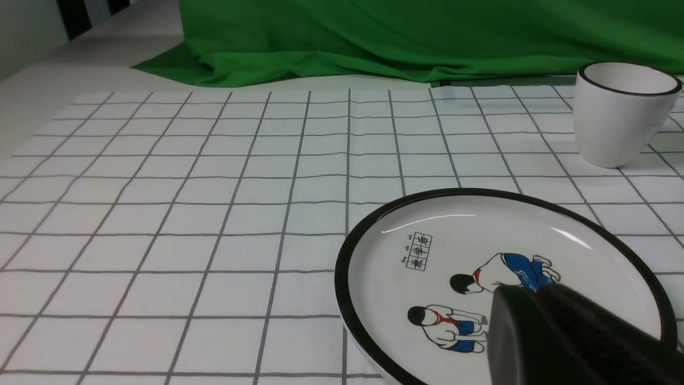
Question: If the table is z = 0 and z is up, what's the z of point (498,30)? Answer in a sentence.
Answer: It's 5.1 cm up.

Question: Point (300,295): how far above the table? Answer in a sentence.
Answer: Its height is 0.0 cm.

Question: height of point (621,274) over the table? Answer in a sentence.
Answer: Its height is 1.5 cm.

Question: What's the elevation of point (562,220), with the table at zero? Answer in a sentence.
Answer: Its height is 1.9 cm.

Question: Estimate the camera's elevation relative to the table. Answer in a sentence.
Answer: The camera is at 22.4 cm.

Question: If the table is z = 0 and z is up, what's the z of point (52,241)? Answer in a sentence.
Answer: Its height is 0.0 cm.

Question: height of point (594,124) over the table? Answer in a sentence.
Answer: Its height is 4.1 cm.

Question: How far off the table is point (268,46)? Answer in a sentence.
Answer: Its height is 3.1 cm.

